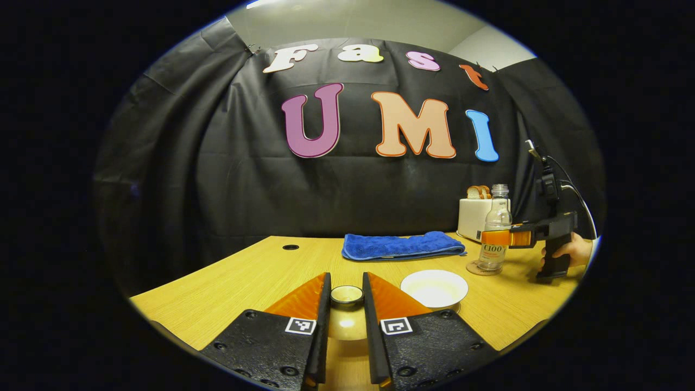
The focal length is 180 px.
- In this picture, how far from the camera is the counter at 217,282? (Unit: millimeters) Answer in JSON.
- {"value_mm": 219}
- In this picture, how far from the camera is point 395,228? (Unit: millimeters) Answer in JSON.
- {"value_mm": 616}
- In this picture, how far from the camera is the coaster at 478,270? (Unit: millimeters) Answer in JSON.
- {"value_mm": 252}
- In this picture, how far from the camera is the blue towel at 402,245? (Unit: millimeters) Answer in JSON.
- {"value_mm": 409}
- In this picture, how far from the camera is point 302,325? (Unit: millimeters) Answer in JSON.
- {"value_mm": 60}
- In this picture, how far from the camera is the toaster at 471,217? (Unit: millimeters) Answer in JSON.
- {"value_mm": 485}
